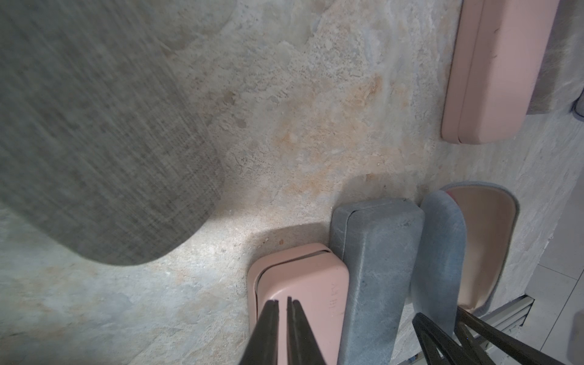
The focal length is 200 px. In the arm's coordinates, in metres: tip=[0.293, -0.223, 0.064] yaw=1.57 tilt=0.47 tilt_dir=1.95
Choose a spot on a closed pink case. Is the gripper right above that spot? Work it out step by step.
Closed pink case: at (303, 284)
Where the gripper would land: (251, 249)
Offset right in the image ≈ 0.024 m
Offset up in the image ≈ -0.014 m
Image right, in the arm's axes = (cos(yaw), sin(yaw)) = (cos(1.57), sin(1.57)) = (0.001, 1.000)
Image up, in the arm's axes = (-sin(yaw), cos(yaw)) = (-1.000, 0.001)
Move = offset right · image right + offset up · image up = 0.024 · (0.001, 1.000) + (-0.014) · (-1.000, 0.001) = (0.014, 0.024) m
Goal = tip + move = (0.293, -0.223) + (0.014, 0.024) = (0.307, -0.199) m
Length of the move = √(0.014² + 0.024²) = 0.028 m
Lined up (within 0.02 m)? 0.028 ≥ 0.02, so no
